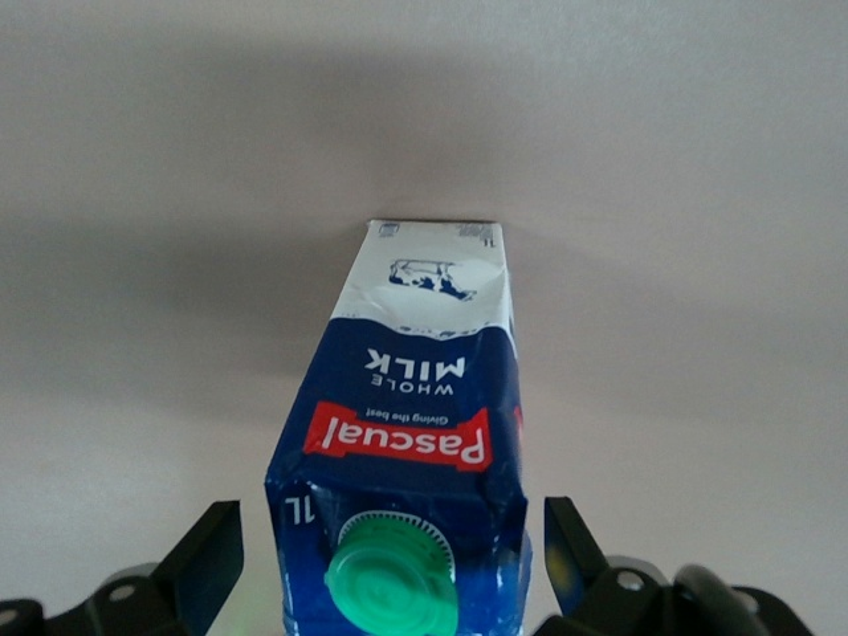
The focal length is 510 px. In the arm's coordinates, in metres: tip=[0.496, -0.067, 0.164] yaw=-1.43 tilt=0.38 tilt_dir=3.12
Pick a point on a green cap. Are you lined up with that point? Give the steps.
Green cap: at (390, 583)
Where the gripper would land: (393, 506)
Error right in the picture ~ 0.003 m
Error up in the picture ~ 0.013 m, ignoring height (the point only appears below the landing spot because of the viewpoint)
Picture right, in the arm's axes = (cos(yaw), sin(yaw)) = (cos(-1.43), sin(-1.43)) = (0.140, -0.990)
Picture up, in the arm's axes = (-sin(yaw), cos(yaw)) = (0.990, 0.140)
Move = error right * picture right + error up * picture up = 0.003 * (0.140, -0.990) + 0.013 * (0.990, 0.140) = (0.013, -0.001) m
Goal = tip + move = (0.496, -0.067) + (0.013, -0.001) = (0.509, -0.068) m
Distance to move = sqrt(0.013**2 + (-0.001)**2) = 0.013 m
Lined up (within 0.02 m)? 0.013 < 0.02, so yes
